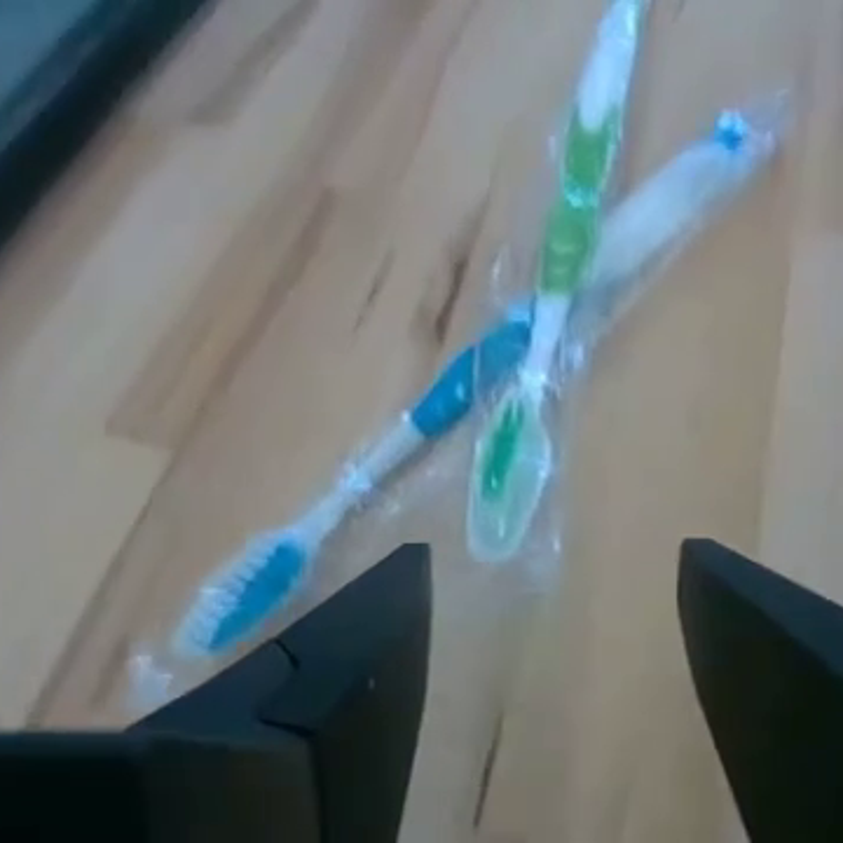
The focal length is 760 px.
### aim check on the toothbrush @ (513, 448), tolerance 20 millimeters
A) No B) Yes
B) Yes

### how far forward along the gripper's pointing direction is the toothbrush @ (513, 448) relative to the finger tips
A) 62 millimeters B) 125 millimeters C) 31 millimeters
C) 31 millimeters

